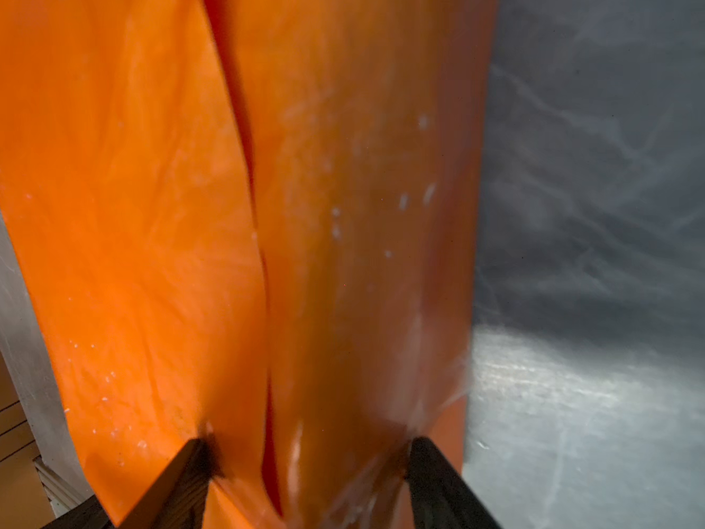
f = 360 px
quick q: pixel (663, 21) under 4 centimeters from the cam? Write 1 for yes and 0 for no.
0

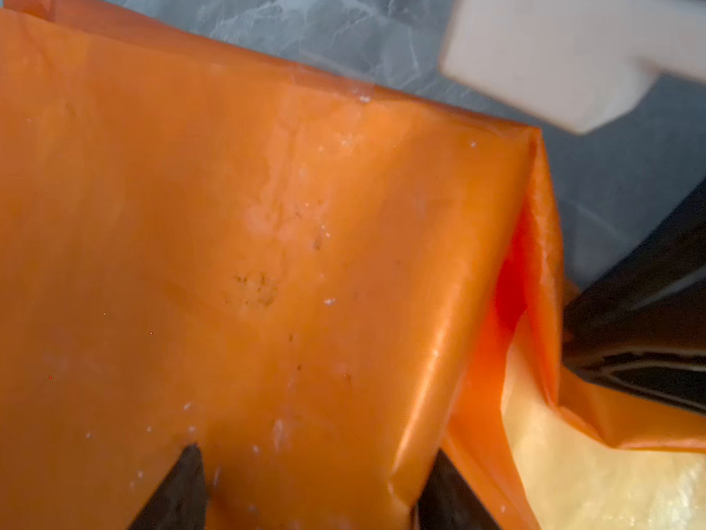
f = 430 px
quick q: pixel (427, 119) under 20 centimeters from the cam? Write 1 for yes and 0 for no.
1

